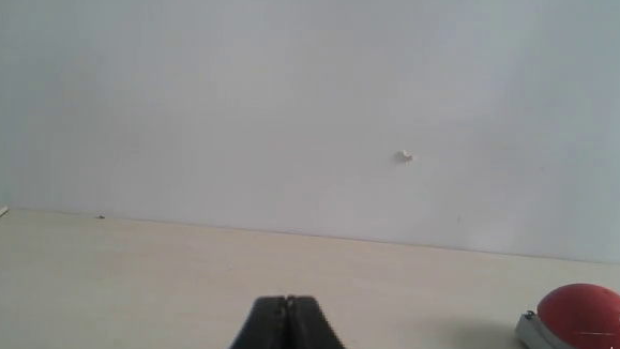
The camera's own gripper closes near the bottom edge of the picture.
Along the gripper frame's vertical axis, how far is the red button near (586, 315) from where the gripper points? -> The TCP, moving up or down in gripper coordinates to center on the red button near (586, 315), needs to go 7.4 inches down.
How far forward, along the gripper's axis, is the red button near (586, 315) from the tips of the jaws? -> The forward distance from the fingertips along the approach axis to the red button near (586, 315) is 11.6 inches.
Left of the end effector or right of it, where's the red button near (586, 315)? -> From the hand's current position, the red button near (586, 315) is to the right.
